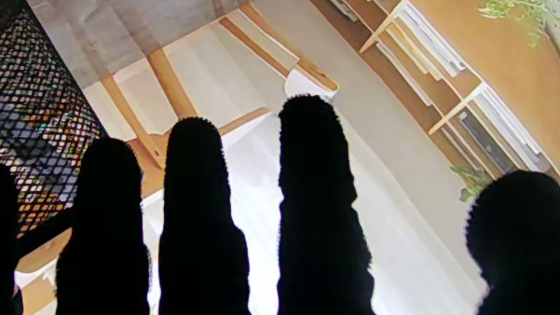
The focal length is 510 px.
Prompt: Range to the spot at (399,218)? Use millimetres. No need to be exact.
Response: 509 mm

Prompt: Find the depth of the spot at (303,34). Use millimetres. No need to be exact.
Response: 548 mm

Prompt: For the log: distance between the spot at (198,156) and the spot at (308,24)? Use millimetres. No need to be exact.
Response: 462 mm

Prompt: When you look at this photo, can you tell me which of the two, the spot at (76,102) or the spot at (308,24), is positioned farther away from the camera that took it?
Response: the spot at (308,24)

